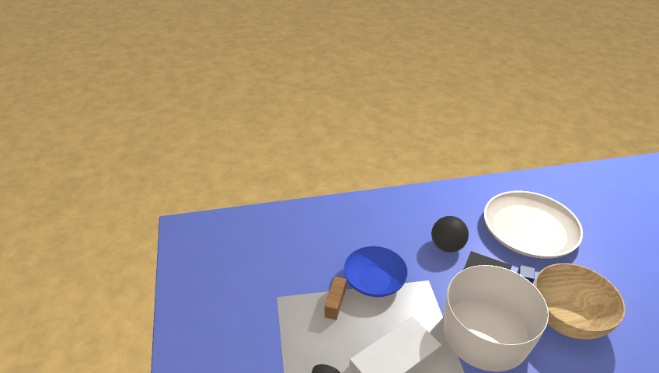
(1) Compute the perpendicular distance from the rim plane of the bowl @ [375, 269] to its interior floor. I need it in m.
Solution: 0.029
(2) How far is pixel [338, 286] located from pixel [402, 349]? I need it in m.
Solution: 0.157
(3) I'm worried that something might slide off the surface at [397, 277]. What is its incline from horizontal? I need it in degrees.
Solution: 33
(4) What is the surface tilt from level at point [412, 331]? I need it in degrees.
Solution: 0
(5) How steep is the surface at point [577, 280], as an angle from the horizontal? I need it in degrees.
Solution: 66
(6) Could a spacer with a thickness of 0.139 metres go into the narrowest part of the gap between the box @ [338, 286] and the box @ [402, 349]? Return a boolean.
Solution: false
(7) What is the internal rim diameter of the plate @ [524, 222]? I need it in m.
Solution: 0.188
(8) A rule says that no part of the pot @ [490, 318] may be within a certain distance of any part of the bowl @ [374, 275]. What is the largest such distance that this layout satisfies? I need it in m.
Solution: 0.082
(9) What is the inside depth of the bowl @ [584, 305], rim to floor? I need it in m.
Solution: 0.062
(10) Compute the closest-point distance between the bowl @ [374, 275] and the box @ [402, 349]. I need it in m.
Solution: 0.053
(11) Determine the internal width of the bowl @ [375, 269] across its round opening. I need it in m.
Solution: 0.116
